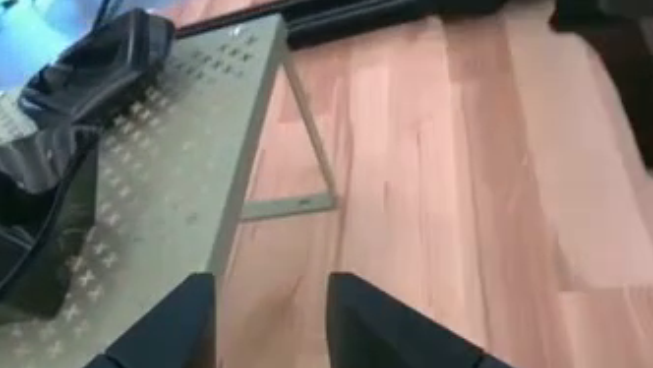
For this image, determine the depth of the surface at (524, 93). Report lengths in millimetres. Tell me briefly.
It's 449 millimeters away.
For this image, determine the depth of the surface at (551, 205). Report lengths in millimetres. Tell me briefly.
It's 374 millimeters away.
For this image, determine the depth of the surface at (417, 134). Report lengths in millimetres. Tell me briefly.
It's 451 millimeters away.
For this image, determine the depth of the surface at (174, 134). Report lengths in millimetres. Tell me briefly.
It's 285 millimeters away.
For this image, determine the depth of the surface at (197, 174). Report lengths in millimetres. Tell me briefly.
It's 258 millimeters away.
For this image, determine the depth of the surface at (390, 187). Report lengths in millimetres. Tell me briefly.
It's 420 millimeters away.
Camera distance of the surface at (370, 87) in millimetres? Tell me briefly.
That's 509 millimeters.
